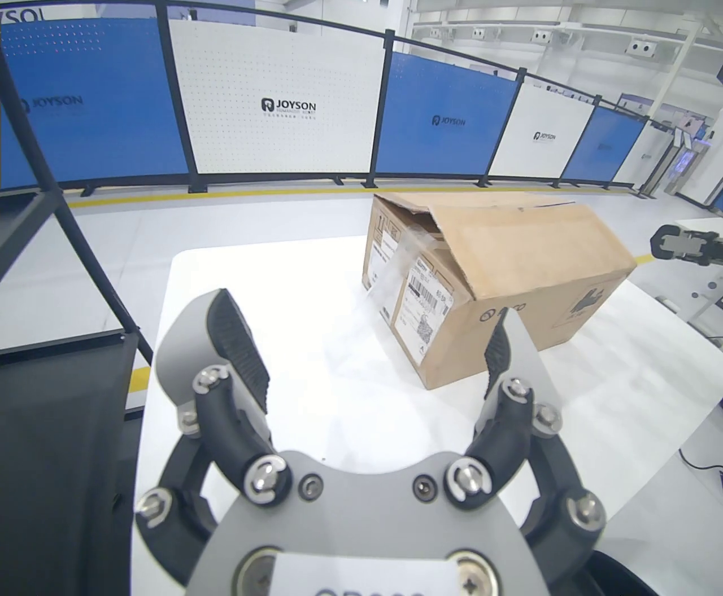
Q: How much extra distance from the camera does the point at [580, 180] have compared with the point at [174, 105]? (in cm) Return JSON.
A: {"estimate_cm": 210}
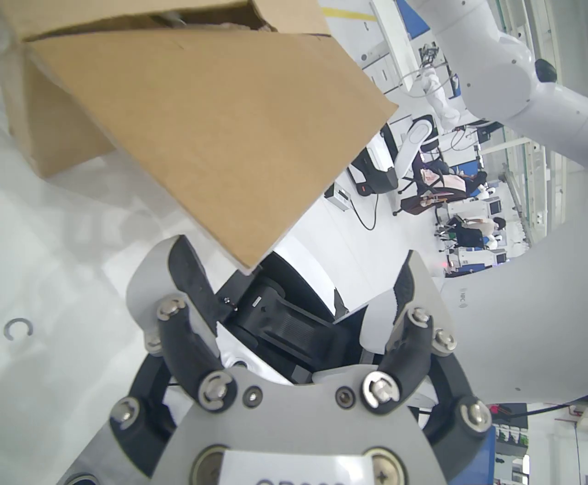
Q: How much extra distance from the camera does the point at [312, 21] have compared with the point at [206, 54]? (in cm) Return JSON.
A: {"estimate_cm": 11}
